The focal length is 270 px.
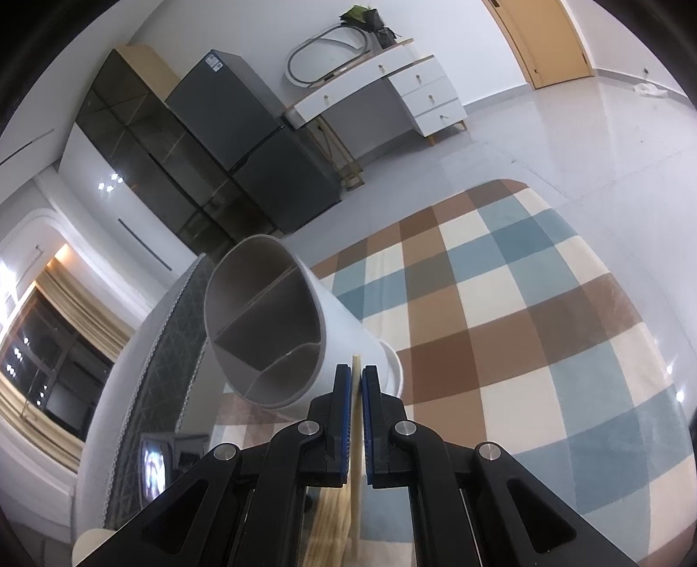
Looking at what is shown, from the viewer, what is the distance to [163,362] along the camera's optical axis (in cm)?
71.1

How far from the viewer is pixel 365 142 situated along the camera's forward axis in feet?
6.521

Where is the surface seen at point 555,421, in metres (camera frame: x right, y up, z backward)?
(0.152, -0.099, -0.138)

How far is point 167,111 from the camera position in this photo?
1.309 m

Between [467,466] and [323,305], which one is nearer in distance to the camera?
[467,466]

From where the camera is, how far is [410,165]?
1561mm

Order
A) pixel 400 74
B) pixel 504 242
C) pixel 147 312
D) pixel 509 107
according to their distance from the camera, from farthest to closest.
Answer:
pixel 147 312 → pixel 509 107 → pixel 400 74 → pixel 504 242

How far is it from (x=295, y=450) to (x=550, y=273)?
274 mm

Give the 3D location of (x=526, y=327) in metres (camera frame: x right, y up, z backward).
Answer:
(0.159, -0.037, -0.205)

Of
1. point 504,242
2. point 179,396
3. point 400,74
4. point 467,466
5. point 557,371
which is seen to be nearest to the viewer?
point 467,466

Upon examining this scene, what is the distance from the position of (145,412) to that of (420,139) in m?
2.236

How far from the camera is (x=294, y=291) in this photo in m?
0.201

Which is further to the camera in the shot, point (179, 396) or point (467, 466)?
point (179, 396)

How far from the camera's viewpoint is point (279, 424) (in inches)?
11.82

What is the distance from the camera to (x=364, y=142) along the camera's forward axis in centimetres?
198.8

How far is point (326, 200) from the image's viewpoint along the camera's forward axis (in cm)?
177.0

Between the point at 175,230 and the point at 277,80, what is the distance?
1.459m

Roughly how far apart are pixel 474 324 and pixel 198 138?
6.194 ft

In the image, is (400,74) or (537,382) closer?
(537,382)

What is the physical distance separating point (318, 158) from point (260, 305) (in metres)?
1.756

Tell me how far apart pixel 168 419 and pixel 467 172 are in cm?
154.9

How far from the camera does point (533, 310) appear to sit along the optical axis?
0.209 meters

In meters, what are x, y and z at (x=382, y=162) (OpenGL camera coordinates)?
(0.243, 0.899, -1.873)
